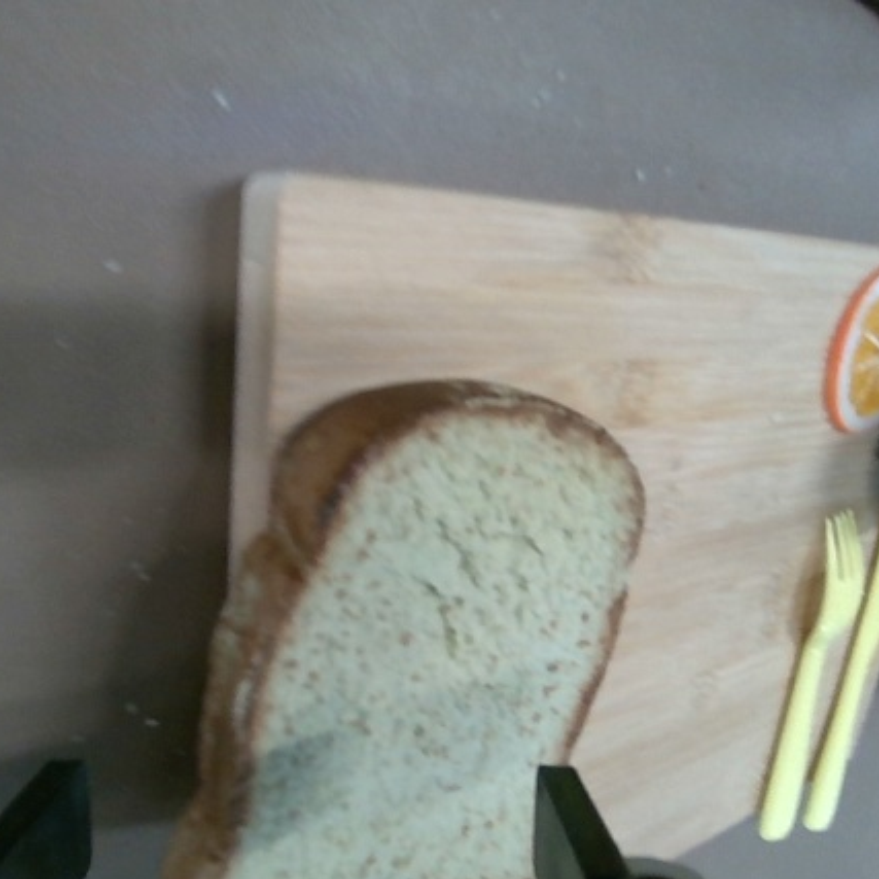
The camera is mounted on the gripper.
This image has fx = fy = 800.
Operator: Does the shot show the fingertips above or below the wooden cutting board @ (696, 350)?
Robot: below
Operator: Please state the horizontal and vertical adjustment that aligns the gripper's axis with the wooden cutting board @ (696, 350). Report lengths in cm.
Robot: 10.4 right, 9.4 up
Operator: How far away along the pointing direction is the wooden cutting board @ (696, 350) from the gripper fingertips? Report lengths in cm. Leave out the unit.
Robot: 7.2
